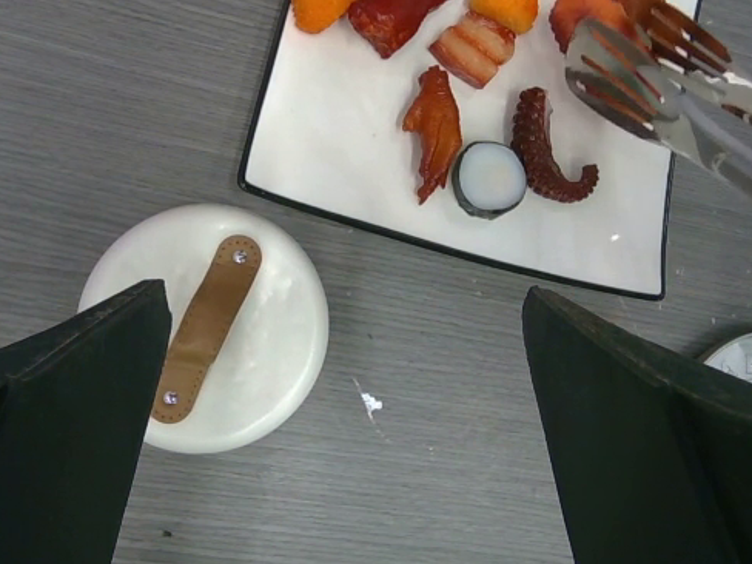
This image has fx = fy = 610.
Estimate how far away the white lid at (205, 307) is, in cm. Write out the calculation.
Real size: about 10.3 cm
Edge pixels: (159, 214), (267, 432)
Apparent size = sqrt((267 - 159)^2 + (432 - 214)^2) = 243 px
Depth = focal length * real size / apparent size = 610 * 10.3 / 243 = 25.9 cm
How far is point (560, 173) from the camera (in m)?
0.295
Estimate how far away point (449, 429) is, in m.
0.294
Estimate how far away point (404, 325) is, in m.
0.295
